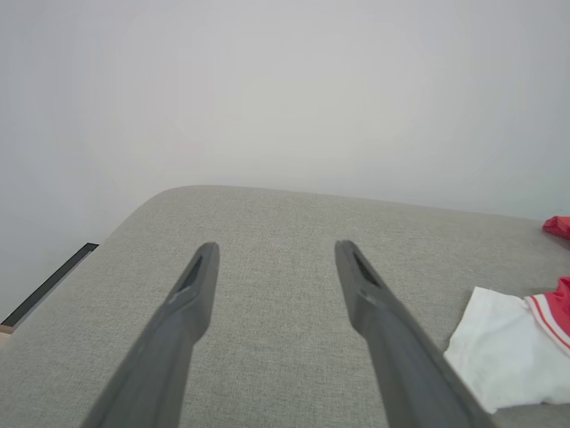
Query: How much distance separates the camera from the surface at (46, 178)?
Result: Roughly 71.1 centimeters from the viewpoint.
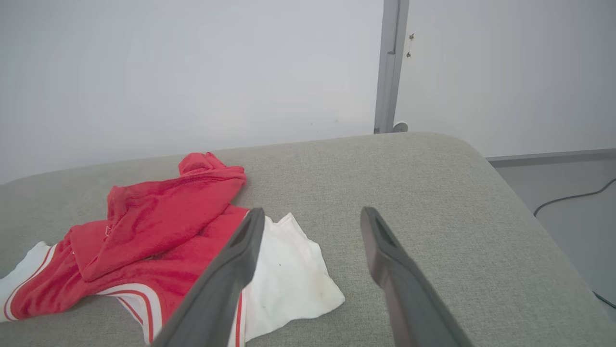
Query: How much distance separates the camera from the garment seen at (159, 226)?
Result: Roughly 27.9 centimeters from the viewpoint.
